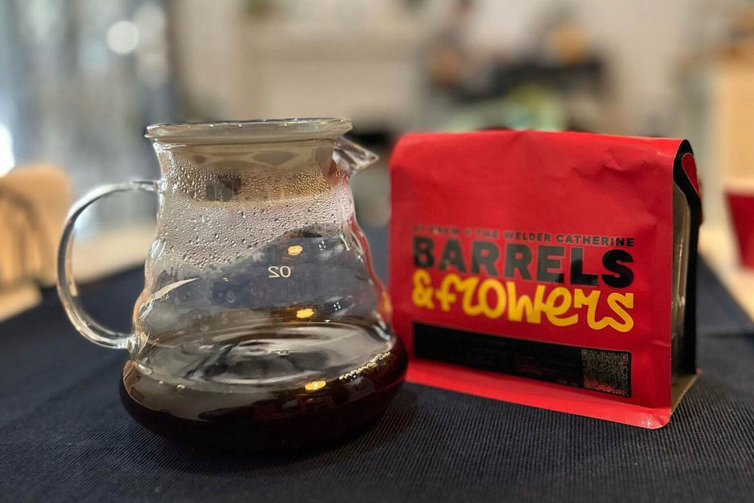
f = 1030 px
What does the glass coffee carafe at [251, 290] measure across in cm? Roughly is fine. Just the number. 14
What would you say the width of the red foil packaging at [548, 268] is in cm? Roughly is fine. Just the number. 13
So how long's the black label on bag at [528, 358] in cm? Roughly is fine. Just the number. 10
How long do you think the carafe lid rim at [249, 130] is in cm? Roughly is fine. Just the number. 9
